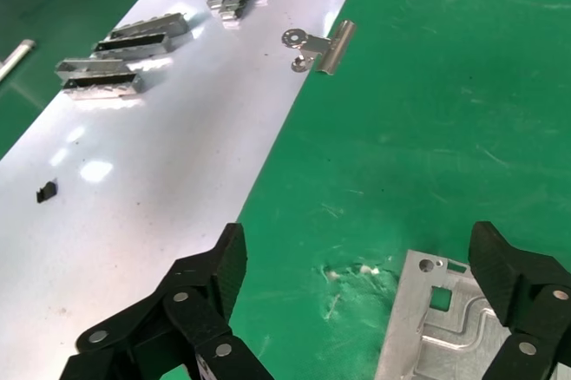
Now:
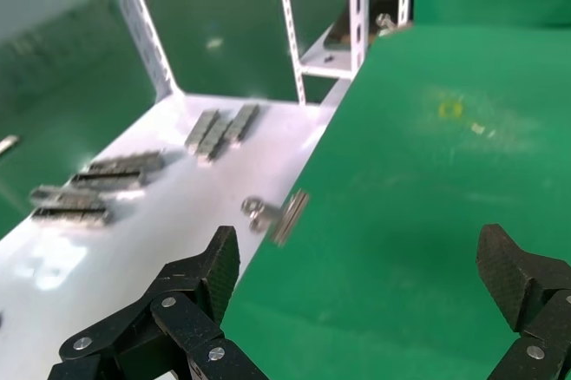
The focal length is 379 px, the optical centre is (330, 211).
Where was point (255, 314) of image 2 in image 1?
[310, 141]
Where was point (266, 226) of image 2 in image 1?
[311, 60]
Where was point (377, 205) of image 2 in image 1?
[437, 25]
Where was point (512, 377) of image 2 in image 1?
on the gripper
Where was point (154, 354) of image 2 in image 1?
on the gripper
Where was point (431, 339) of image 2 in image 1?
[508, 153]
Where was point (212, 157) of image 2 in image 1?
[238, 15]
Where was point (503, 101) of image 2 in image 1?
out of view
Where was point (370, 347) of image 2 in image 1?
[438, 164]
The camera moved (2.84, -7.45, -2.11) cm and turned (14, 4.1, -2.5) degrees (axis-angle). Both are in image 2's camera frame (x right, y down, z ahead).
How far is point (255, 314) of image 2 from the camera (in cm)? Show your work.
In image 1: (310, 141)
Lens distortion: small
With the camera's turn undone = (310, 141) rotated by (-14, -4.1, 2.5) degrees = (284, 233)
Shift in y = 233 − 314 = -81 px
Pixels from centre = 233 − 211 = 22 px
Depth = (focal length × move down − pixels from centre × move ahead) / shift = (379 × (-7.45) − 22 × (-2.11)) / (-81) = (-2823.55 − (-46.42)) / (-81) = -2777.13 / (-81) = 34.3 cm
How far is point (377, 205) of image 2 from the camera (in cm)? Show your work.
In image 1: (437, 25)
Lens distortion: small
With the camera's turn undone = (437, 25) rotated by (-14, -4.1, 2.5) degrees = (406, 135)
Shift in y = 135 − 205 = -70 px
Pixels from centre = 135 − 211 = -76 px
Depth = (focal length × move down − pixels from centre × move ahead) / shift = (379 × (-7.45) − (-76) × (-2.11)) / (-70) = (-2823.55 − 160.36) / (-70) = -2983.91 / (-70) = 42.6 cm
